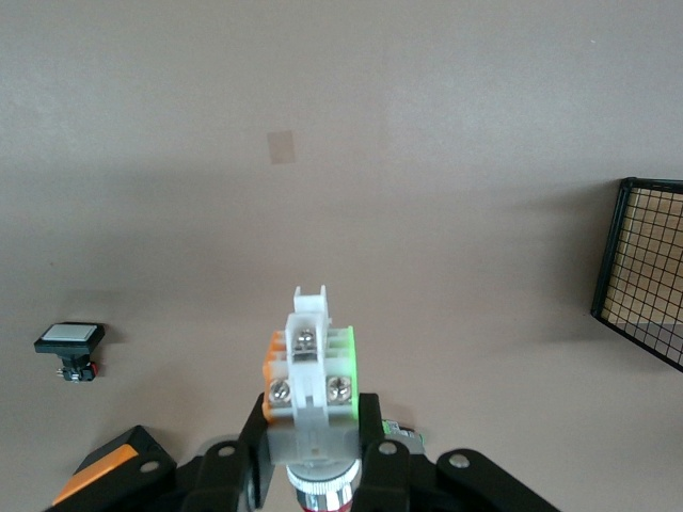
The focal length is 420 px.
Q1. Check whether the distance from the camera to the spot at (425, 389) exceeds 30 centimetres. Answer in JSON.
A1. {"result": true}

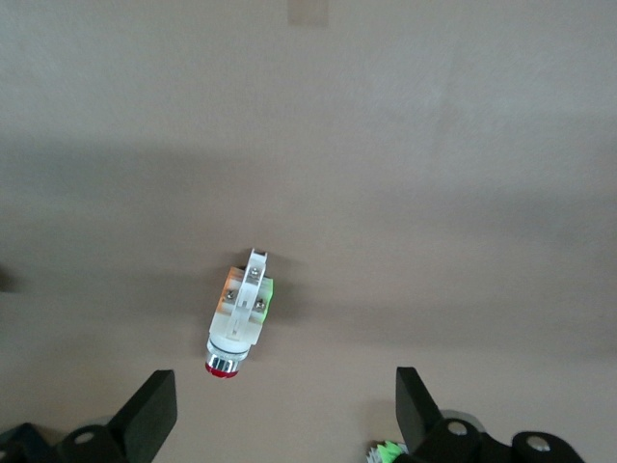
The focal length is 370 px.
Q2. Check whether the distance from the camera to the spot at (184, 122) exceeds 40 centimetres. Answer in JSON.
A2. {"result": false}

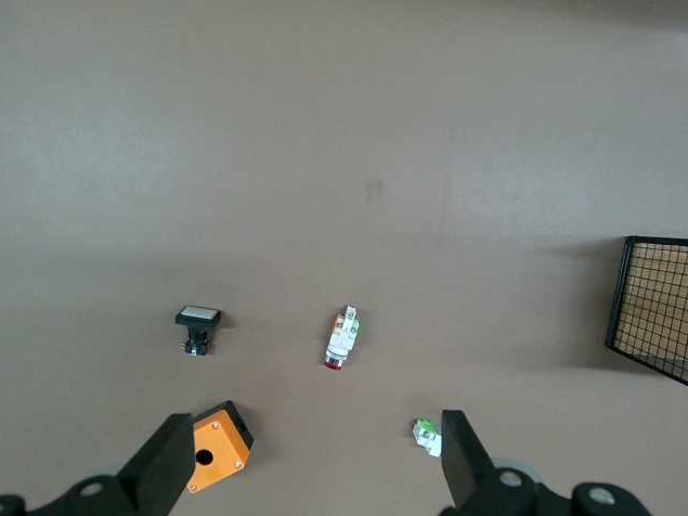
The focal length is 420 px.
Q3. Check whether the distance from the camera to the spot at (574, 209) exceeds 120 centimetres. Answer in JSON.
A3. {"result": false}

